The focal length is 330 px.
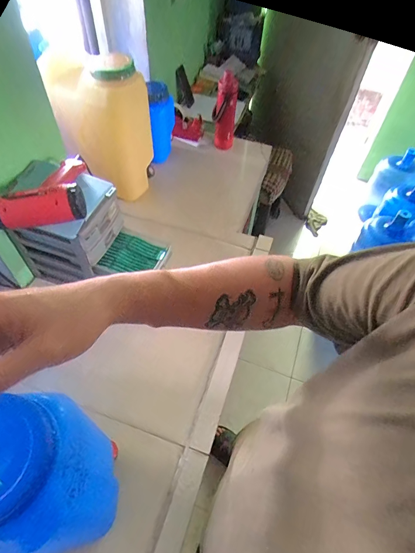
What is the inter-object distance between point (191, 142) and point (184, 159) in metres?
0.124

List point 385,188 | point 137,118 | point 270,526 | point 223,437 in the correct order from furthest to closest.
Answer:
point 385,188
point 223,437
point 137,118
point 270,526

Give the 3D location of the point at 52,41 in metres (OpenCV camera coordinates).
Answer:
(-0.534, -0.812, 1.138)

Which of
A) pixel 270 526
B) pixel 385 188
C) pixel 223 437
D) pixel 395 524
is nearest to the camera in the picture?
pixel 395 524

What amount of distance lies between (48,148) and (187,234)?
47.3 cm

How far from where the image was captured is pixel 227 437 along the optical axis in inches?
50.72

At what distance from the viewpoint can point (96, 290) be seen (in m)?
0.260

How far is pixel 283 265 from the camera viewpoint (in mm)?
358

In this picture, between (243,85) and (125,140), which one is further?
(243,85)

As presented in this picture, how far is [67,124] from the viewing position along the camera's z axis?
94.1cm

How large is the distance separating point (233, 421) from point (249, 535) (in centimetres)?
106.6

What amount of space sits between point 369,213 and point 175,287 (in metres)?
2.567

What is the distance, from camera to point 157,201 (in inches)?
43.41

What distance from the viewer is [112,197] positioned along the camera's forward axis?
0.754 meters

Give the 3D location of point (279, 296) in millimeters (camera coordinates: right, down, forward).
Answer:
(77, 22, 353)

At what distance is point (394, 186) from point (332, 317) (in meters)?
2.354

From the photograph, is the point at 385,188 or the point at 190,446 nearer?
the point at 190,446

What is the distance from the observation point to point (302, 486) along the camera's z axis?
10.71 inches

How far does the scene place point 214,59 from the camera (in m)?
1.523

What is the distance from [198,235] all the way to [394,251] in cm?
82.6

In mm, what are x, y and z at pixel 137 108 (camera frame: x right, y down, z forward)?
(-197, -473, 928)

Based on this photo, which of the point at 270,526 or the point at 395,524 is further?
the point at 270,526

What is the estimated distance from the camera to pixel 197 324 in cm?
34.8
